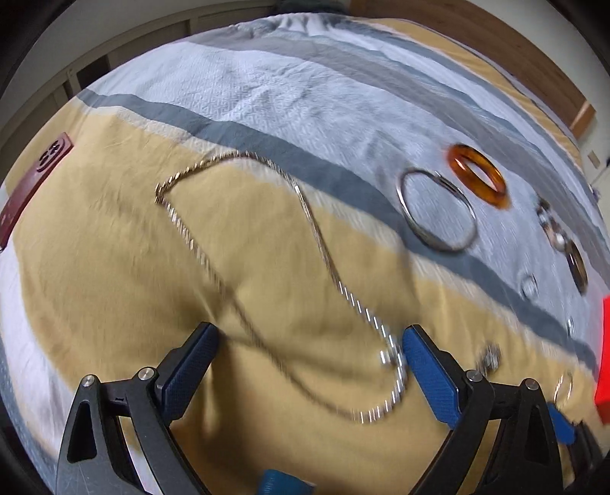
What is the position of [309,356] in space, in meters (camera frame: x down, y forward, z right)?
(0.040, 0.092, 0.000)

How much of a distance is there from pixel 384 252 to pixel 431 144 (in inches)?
5.54

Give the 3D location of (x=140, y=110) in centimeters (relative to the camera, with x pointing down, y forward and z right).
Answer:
(-13.6, 13.8, -15.5)

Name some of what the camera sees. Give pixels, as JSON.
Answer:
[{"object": "dark red phone", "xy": [36, 182]}, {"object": "chain necklace", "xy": [324, 251]}, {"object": "amber bangle", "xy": [478, 175]}, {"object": "thin silver bangle", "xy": [437, 209]}, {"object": "red box", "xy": [604, 361]}]

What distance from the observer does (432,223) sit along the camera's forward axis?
137 millimetres

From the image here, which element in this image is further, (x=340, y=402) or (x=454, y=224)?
(x=454, y=224)

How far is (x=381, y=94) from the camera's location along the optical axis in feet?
0.688

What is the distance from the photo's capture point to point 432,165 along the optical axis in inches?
6.46

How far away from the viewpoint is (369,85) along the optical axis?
0.714ft

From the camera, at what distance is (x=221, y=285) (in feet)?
0.320

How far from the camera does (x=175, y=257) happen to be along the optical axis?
98 mm

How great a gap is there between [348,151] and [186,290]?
0.130 meters

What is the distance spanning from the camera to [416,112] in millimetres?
207

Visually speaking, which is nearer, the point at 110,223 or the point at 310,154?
the point at 110,223

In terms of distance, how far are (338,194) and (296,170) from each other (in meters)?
0.028

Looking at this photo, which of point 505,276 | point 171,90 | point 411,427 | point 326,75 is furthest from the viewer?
point 326,75

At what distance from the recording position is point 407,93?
23.4 cm

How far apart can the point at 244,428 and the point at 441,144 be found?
0.262 meters
